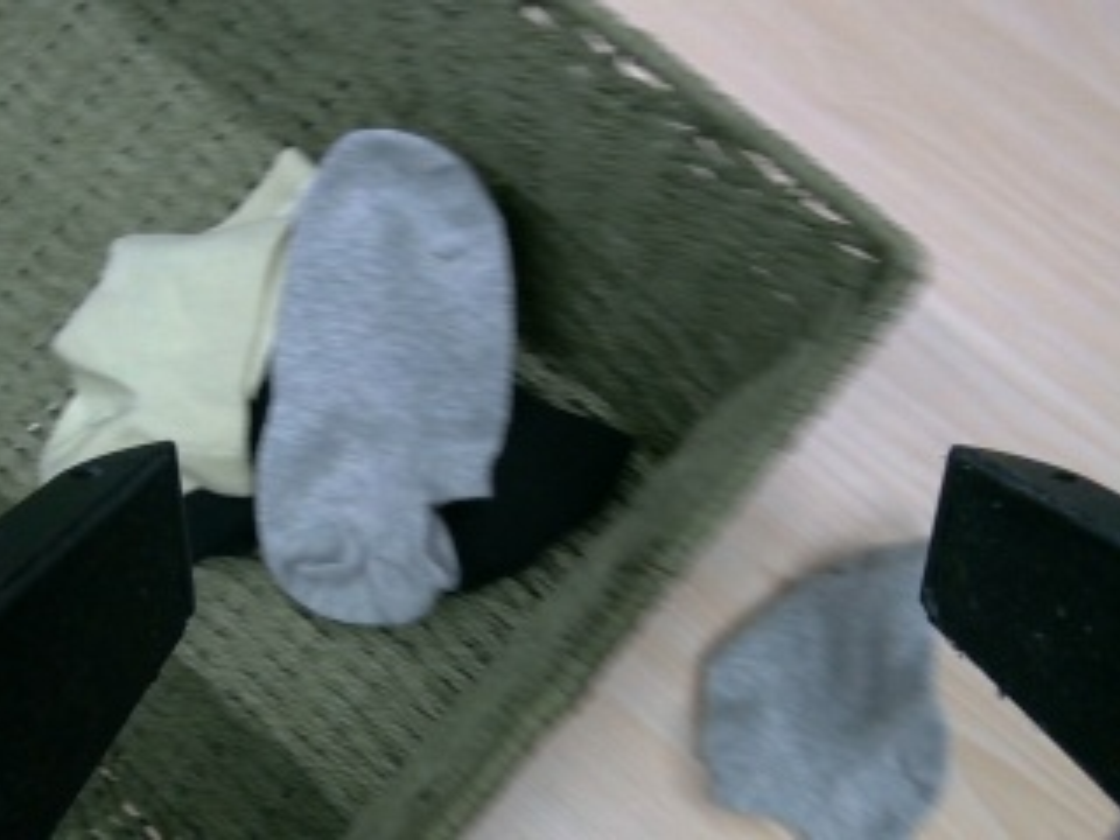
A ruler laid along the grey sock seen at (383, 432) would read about 15.5 centimetres.
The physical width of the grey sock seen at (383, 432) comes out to 7.4 centimetres.
